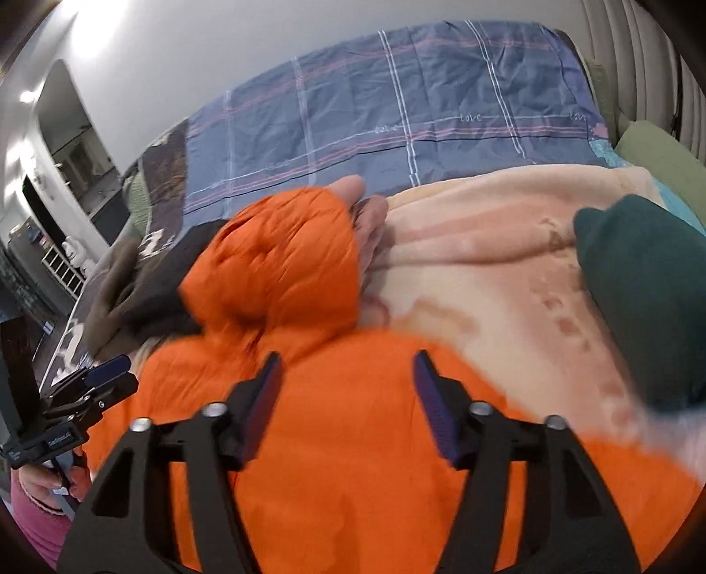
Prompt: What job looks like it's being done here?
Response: Someone seems to be arranging or folding an orange hooded jacket using hand-held grippers.

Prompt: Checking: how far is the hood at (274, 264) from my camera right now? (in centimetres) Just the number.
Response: 25.2

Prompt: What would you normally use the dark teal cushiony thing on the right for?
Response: Leaning or resting on

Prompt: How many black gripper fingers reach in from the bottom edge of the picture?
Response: Two

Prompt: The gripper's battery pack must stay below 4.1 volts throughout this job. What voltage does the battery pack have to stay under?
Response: 4.1 volts

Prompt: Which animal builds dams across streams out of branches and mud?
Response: Beavers build dams across streams out of branches and mud.

